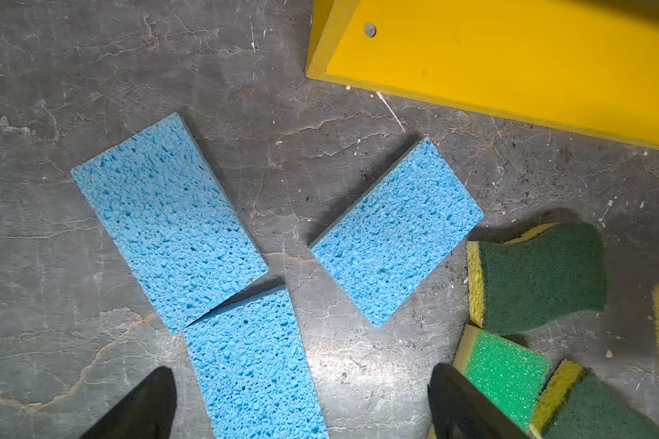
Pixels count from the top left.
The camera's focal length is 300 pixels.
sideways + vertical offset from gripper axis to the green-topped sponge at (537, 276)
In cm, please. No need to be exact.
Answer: right by 18 / down by 6
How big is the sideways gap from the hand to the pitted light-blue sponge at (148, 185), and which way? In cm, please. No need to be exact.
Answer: left by 10
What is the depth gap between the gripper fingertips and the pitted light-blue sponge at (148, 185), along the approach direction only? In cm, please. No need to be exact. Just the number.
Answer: 12
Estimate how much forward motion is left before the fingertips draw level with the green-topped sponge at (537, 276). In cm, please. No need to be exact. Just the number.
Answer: 13
